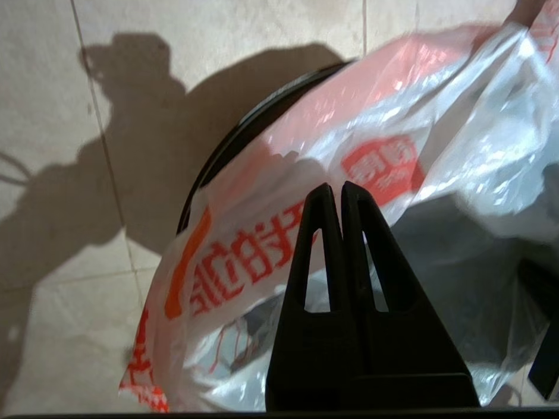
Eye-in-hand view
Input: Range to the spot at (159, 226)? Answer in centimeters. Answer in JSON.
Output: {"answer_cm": 47.4}
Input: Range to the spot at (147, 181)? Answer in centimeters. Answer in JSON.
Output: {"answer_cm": 45.8}
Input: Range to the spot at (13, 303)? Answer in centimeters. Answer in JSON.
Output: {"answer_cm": 46.5}
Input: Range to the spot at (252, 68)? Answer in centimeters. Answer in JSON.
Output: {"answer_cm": 45.3}
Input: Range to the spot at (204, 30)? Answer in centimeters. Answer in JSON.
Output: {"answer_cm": 43.6}
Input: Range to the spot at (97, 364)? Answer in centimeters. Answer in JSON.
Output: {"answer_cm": 50.8}
